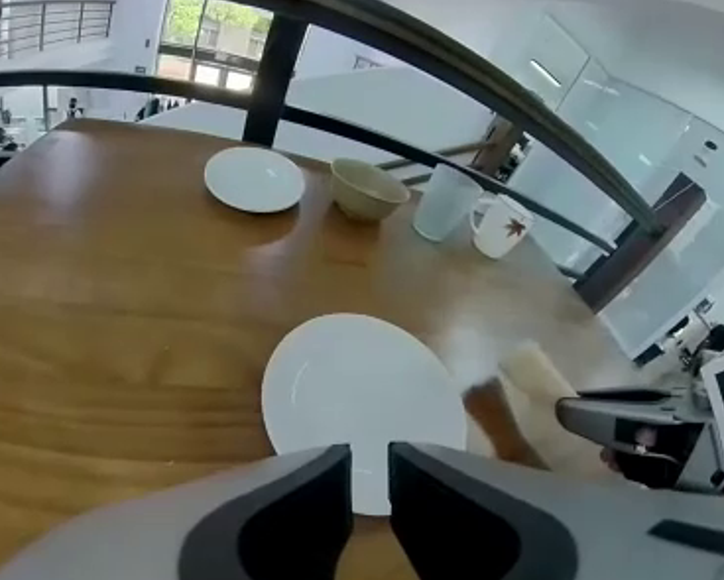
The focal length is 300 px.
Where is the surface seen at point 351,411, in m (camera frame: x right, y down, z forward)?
(-0.008, 0.084, 0.193)

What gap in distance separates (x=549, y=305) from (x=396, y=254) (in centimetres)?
30.6

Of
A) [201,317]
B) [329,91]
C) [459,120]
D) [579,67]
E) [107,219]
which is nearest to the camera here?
[201,317]

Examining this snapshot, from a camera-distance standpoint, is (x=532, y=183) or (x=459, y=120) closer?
(x=459, y=120)

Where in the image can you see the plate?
(364, 386)

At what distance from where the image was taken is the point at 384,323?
0.841 ft

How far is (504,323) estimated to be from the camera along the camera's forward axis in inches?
14.24

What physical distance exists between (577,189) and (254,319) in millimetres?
4094

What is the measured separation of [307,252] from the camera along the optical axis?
1.005 feet

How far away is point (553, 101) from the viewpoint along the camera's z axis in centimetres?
296.0

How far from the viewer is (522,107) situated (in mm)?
548

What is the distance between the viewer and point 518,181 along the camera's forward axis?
12.120 feet

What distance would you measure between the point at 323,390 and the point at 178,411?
94 millimetres

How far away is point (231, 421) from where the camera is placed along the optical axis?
16.2cm

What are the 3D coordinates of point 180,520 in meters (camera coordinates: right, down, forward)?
(-0.044, 0.055, 0.054)

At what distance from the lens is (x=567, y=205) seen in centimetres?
318.3

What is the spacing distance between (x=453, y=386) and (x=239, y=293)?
193mm

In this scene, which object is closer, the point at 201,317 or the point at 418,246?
the point at 201,317
